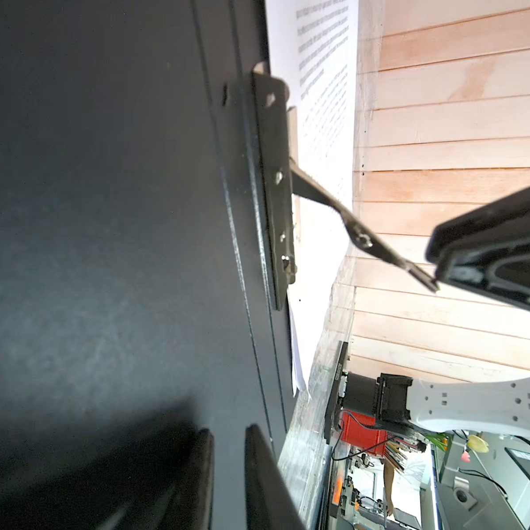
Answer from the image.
Question: What is the depth gap between the gripper fingertips and the paper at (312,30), along the approach direction only? (Unit: millimetres) Don't use digits.
Answer: one hundred nine millimetres

Question: Before grasping the paper, should you move the gripper right? Reply YES or NO.
Answer: YES

